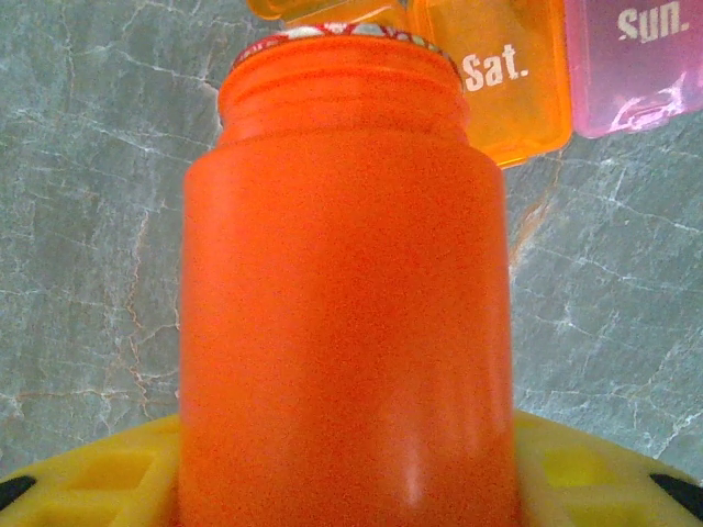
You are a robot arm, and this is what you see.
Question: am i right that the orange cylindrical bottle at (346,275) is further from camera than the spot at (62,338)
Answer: no

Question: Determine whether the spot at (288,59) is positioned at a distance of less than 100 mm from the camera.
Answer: yes

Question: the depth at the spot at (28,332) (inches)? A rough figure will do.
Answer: 6 in

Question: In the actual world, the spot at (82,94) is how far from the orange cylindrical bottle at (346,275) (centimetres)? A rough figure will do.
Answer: 10 cm

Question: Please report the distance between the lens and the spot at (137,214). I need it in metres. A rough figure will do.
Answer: 0.13 m

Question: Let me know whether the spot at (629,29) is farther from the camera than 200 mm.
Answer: no

